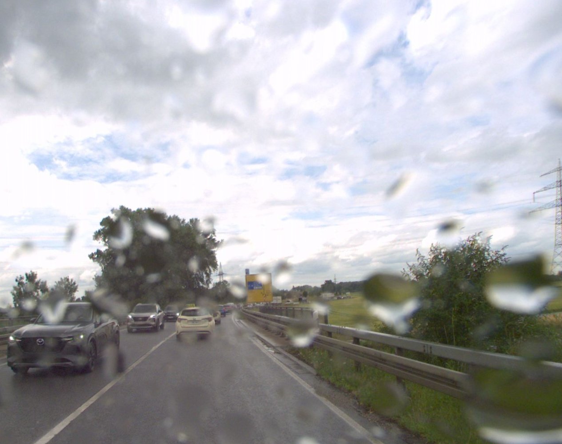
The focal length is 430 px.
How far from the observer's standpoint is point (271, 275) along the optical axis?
69230 millimetres

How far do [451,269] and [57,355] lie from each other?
8.80 meters

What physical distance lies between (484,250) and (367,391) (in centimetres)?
416

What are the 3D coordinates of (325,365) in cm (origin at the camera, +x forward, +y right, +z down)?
(985, 99, 319)

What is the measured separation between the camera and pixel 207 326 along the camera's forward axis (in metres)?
17.9

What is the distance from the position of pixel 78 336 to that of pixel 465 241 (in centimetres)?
867

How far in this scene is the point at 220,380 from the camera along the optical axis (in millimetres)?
8181

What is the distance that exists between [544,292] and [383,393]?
499 cm

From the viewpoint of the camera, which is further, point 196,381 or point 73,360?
point 73,360

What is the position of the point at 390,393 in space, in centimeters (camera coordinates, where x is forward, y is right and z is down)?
(700, 170, 268)

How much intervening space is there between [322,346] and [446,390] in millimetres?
5509

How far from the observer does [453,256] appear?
33.1 feet

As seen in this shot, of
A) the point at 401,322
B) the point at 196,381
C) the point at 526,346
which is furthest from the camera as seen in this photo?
the point at 401,322

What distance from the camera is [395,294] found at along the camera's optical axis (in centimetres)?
1146

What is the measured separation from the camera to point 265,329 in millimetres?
22887

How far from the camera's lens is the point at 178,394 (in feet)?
22.5

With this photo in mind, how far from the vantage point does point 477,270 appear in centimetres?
978

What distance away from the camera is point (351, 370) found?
29.4 ft

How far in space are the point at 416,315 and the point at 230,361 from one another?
183 inches

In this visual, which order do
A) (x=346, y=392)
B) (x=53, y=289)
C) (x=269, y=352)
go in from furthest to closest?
(x=53, y=289), (x=269, y=352), (x=346, y=392)

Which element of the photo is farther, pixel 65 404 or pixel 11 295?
pixel 11 295

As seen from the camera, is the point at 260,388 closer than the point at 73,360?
Yes

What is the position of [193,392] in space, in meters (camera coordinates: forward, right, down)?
(7.06, -1.50, 2.89)
